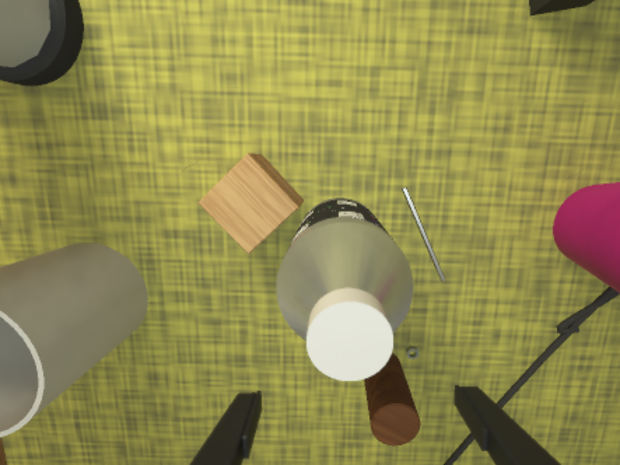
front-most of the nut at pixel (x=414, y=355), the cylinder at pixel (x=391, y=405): The cylinder
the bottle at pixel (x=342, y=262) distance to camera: 5.6 in
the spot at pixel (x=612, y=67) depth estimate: 9.6 in
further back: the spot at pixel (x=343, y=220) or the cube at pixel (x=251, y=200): The cube at pixel (x=251, y=200)
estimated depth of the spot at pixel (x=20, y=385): 9.8 in
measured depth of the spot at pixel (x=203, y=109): 10.6 in
